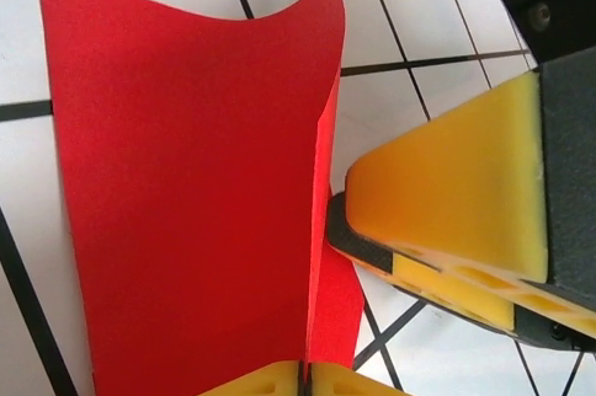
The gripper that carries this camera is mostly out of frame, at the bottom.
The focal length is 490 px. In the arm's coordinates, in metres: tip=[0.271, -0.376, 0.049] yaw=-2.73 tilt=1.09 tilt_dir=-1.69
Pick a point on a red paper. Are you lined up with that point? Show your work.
Red paper: pixel (195, 119)
Going straight down, the gripper lands at: (199, 391)
Error right in the picture: about -0.010 m
Error up in the picture: about 0.072 m
Picture right, in the arm's axes = (cos(yaw), sin(yaw)) = (cos(-2.73), sin(-2.73)) = (-0.916, -0.400)
Picture up, in the arm's axes = (-sin(yaw), cos(yaw)) = (0.400, -0.916)
Move = error right * picture right + error up * picture up = -0.010 * (-0.916, -0.400) + 0.072 * (0.400, -0.916) = (0.038, -0.062) m
Goal = tip + move = (0.271, -0.376) + (0.038, -0.062) = (0.309, -0.438) m
Distance to move = sqrt(0.038^2 + (-0.062)^2) = 0.073 m
Lined up (within 0.02 m)? 0.073 >= 0.02, so no
